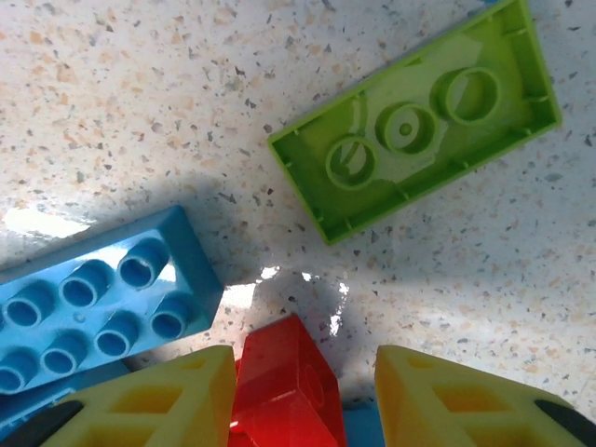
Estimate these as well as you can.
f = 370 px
In the wrist camera view, aligning the jaws with the light blue lego @ (93,307) takes a move of 0.06 meters left and 0.01 meters up.
The straight-line distance between the gripper tips and the red lego @ (284,396) is 0.01 meters.
